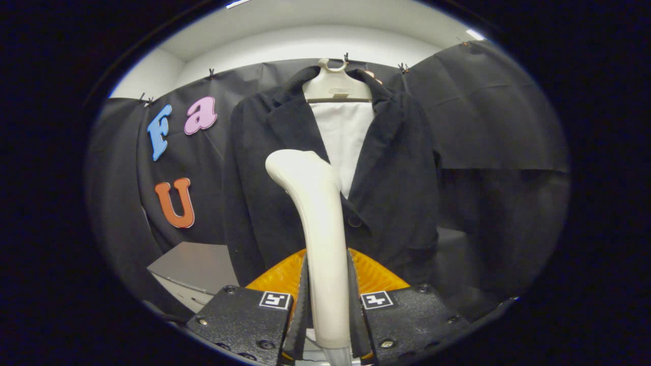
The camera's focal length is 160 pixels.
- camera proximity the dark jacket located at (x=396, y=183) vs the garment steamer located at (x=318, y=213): the garment steamer
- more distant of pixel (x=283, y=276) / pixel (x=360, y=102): pixel (x=360, y=102)
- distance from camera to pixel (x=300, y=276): 9cm
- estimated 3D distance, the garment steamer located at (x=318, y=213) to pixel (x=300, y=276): 6cm
